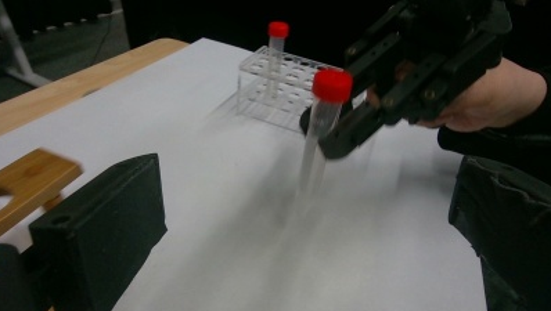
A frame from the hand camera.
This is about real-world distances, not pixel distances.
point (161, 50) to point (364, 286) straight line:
0.553 meters.
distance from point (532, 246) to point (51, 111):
0.498 meters.
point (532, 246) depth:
0.063 meters.
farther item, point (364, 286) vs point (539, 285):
Point (364, 286).
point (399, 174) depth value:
0.359 meters.
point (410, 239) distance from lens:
0.287 meters.
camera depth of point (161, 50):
0.590 meters.
